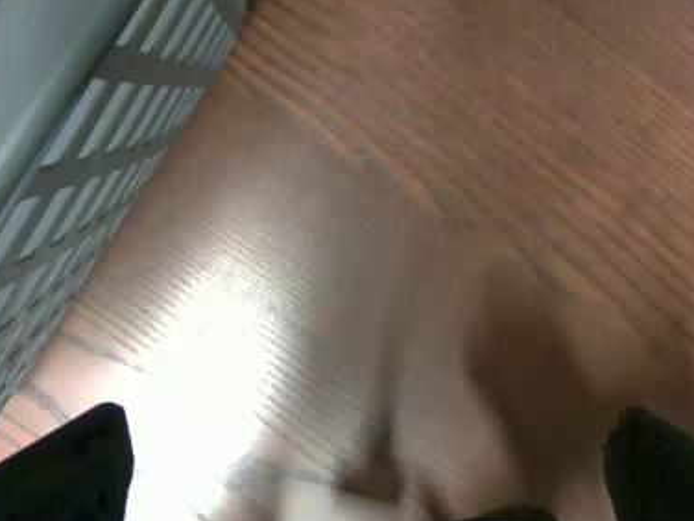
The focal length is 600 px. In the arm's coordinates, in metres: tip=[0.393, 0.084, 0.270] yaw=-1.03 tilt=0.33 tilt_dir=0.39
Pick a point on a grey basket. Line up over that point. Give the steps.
Grey basket: at (61, 84)
Where the gripper would land: (340, 219)
Gap right in the image: about -0.056 m
Gap up in the image: about 0.057 m
Image right, in the arm's axes = (cos(yaw), sin(yaw)) = (cos(-1.03), sin(-1.03)) = (0.515, -0.857)
Image up, in the arm's axes = (-sin(yaw), cos(yaw)) = (0.857, 0.515)
Move = gap right * image right + gap up * image up = -0.056 * (0.515, -0.857) + 0.057 * (0.857, 0.515) = (0.020, 0.077) m
Goal = tip + move = (0.393, 0.084) + (0.020, 0.077) = (0.413, 0.161) m
Distance to move = sqrt(0.020^2 + 0.077^2) = 0.080 m
Lined up before moving (within 0.02 m)? 0.080 >= 0.02, so no
